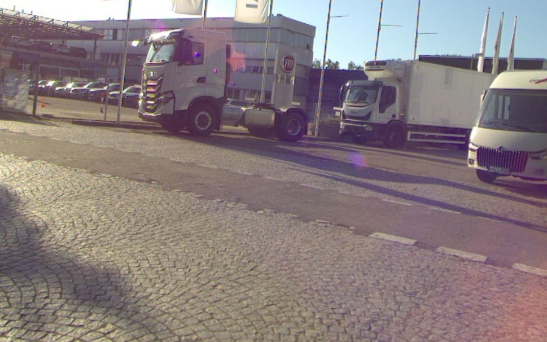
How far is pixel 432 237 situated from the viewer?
663 cm

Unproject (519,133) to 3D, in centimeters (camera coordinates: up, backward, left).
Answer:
(80, -1206, -531)

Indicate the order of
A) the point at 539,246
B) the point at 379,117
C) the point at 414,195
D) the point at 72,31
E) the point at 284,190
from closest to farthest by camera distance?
the point at 539,246 < the point at 284,190 < the point at 414,195 < the point at 379,117 < the point at 72,31

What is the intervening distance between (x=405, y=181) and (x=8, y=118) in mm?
13910

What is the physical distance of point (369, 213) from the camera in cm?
769

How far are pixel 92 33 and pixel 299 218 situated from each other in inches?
2840

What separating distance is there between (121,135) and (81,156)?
5.86 m

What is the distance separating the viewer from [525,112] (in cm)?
1455

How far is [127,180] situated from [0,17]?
64701 millimetres

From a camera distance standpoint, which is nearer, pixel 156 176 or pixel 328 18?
pixel 156 176

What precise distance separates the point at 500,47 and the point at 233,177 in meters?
29.1

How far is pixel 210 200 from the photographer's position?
7594 mm

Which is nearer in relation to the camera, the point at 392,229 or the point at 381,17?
the point at 392,229

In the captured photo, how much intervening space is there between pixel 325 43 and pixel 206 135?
28.4 ft

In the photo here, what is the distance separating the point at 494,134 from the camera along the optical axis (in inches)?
492

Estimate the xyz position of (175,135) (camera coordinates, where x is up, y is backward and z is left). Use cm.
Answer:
(117, -1867, 329)

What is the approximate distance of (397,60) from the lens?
23.9m

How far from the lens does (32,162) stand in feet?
30.7

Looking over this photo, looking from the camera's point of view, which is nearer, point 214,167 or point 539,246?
point 539,246

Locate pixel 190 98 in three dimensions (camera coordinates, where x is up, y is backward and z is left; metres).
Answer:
(2.27, -17.97, 2.70)

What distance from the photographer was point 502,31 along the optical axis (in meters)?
33.7

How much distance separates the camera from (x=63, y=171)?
8.68 metres

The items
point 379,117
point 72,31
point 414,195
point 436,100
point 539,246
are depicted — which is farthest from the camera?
point 72,31
